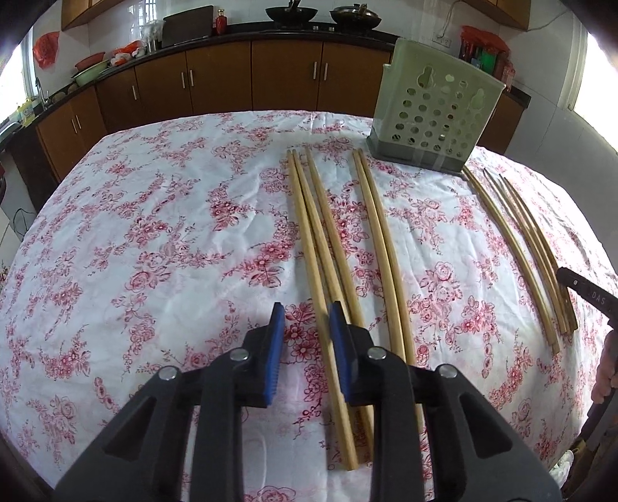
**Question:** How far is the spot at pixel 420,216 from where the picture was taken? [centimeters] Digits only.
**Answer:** 19.4

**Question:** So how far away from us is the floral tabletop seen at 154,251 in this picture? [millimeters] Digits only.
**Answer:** 151

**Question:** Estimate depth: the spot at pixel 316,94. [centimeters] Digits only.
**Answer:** 114.0

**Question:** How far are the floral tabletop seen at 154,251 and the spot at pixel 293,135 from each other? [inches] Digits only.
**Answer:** 8.2

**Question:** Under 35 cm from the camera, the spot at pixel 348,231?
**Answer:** Yes.

